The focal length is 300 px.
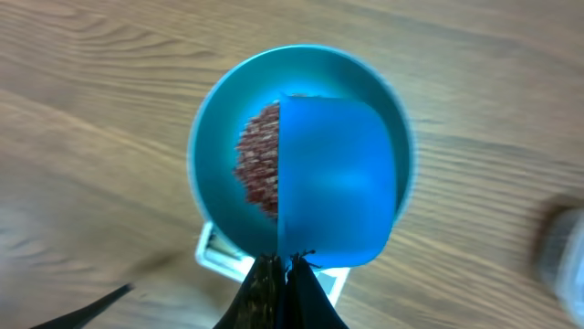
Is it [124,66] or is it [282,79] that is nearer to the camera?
[282,79]

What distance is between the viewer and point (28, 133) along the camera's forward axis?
36.0 centimetres

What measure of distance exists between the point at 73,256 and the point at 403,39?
1.482 feet

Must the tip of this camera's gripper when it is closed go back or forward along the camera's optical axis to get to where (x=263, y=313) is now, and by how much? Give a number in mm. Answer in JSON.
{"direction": "back", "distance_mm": 36}

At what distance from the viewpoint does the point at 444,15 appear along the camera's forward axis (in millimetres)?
304

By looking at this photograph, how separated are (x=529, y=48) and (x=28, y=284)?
62.2cm

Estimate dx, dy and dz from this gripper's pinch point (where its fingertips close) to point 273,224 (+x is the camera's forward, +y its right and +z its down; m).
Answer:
(0.179, -0.015, 0.022)

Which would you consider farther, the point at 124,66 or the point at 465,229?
the point at 124,66

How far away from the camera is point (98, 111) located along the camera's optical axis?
349mm

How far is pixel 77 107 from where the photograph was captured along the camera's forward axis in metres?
0.352

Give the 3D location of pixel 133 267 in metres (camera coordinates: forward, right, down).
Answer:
(0.343, -0.182, 0.121)

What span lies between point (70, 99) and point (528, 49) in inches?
20.00

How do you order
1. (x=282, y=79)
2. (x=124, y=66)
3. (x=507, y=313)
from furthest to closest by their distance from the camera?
(x=124, y=66)
(x=507, y=313)
(x=282, y=79)

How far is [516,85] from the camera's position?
29.4cm

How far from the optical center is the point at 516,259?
29.3cm

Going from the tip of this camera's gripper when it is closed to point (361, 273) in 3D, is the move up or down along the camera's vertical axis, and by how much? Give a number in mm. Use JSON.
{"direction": "down", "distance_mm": 82}

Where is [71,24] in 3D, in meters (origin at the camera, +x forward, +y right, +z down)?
(0.355, -0.264, -0.168)

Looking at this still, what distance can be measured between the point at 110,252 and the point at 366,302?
297 mm

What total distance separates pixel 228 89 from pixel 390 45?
0.184 m

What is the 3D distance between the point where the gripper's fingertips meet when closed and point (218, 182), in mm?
174

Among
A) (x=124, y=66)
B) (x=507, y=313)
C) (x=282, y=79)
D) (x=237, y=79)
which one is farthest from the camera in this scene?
(x=124, y=66)

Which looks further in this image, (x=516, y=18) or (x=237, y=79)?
(x=516, y=18)

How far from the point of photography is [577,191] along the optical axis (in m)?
0.287

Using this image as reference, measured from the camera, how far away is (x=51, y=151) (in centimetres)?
35.6

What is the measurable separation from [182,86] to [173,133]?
0.055 meters

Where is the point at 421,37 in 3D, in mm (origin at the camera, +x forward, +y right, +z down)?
(306, 137, -130)

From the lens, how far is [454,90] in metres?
0.302
